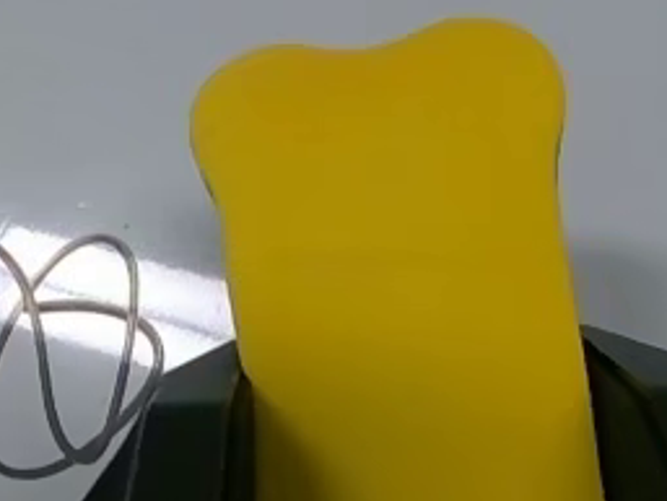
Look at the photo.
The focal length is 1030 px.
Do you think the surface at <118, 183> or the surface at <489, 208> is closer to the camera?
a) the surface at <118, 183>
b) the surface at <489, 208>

b

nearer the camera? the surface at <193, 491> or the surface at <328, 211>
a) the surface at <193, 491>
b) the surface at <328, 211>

a

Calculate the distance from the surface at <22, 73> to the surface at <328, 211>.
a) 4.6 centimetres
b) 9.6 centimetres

b

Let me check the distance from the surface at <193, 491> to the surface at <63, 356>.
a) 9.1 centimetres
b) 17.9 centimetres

a

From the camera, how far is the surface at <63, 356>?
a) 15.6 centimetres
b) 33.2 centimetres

a

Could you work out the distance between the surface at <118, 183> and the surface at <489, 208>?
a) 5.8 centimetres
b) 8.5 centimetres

b

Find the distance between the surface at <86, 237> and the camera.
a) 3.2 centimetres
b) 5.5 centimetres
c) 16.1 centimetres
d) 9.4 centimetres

c

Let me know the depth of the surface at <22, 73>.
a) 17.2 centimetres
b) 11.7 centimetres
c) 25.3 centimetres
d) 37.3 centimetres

a

